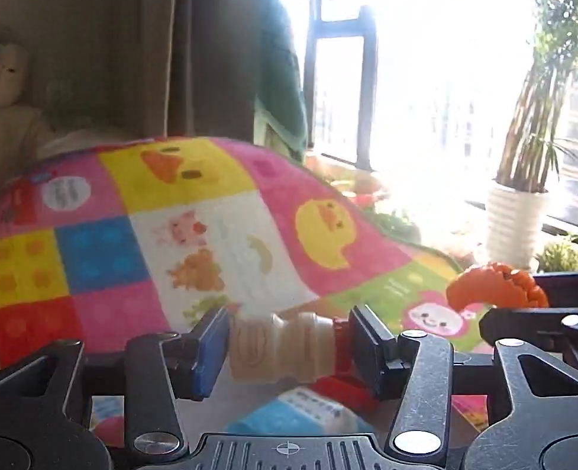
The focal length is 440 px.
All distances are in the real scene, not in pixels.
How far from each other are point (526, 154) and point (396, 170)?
1.20 metres

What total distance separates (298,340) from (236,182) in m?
0.53

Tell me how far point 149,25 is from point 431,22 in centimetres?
194.2

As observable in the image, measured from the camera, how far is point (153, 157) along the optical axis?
25.16 inches

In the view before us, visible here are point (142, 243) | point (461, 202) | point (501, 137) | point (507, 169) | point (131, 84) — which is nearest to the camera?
point (142, 243)

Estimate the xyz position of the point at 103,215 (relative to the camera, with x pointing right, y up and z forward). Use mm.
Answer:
(-231, 22, 520)

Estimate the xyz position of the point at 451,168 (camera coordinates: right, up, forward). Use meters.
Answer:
(0.908, 0.364, 2.345)

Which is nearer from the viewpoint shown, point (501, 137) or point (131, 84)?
point (131, 84)

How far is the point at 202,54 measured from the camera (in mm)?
1024

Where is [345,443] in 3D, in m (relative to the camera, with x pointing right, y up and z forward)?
(0.009, -0.033, 0.064)

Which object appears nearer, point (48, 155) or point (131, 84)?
point (48, 155)

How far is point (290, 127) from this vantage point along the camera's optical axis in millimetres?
1591

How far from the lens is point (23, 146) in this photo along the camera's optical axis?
0.95m

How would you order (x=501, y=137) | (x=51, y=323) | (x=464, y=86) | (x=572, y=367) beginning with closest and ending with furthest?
(x=572, y=367), (x=51, y=323), (x=501, y=137), (x=464, y=86)

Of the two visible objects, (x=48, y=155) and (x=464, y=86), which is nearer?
(x=48, y=155)

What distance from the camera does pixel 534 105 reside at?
1.57 meters

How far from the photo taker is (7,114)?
95.9 centimetres

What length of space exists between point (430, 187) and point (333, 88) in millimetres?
1125

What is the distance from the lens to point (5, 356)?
14.13 inches

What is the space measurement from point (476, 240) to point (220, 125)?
4.705 ft

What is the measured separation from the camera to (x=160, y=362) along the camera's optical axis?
3.50 inches

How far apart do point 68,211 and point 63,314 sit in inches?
5.70

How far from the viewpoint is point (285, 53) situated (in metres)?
1.51
